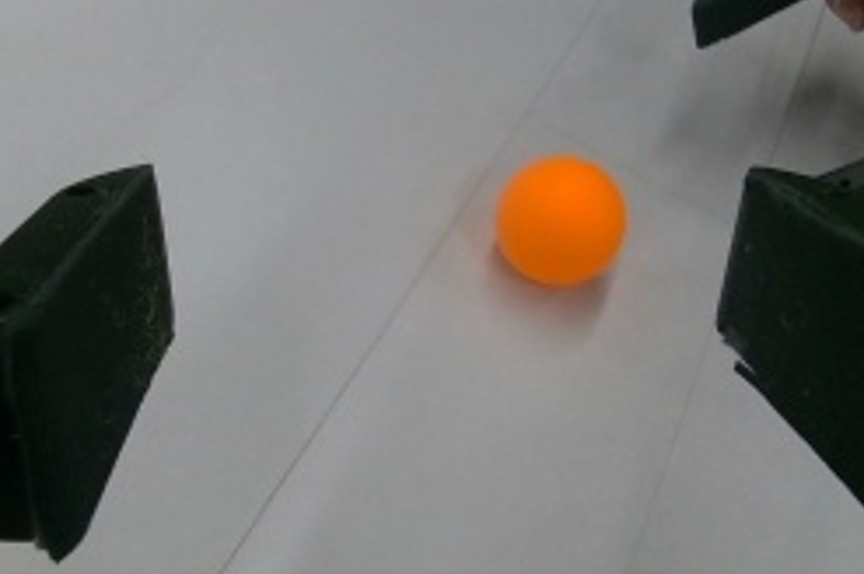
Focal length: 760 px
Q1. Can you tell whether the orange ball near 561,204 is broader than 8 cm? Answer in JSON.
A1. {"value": false}

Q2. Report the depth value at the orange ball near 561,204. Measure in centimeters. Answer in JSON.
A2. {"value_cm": 22.1}

